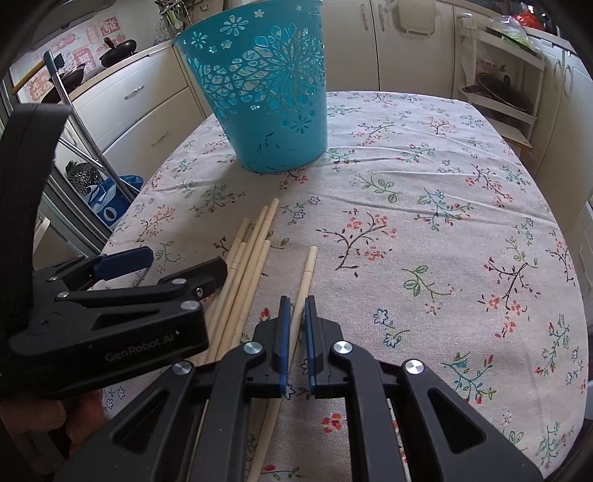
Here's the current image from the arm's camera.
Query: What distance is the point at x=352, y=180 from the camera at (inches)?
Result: 7 inches
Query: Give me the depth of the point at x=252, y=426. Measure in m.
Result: 0.09 meters
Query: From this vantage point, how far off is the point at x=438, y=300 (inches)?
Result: 5 inches
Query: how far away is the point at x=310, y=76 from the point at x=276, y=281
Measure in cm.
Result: 16 centimeters
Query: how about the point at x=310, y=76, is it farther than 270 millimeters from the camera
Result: nope
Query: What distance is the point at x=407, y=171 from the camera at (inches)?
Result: 7 inches
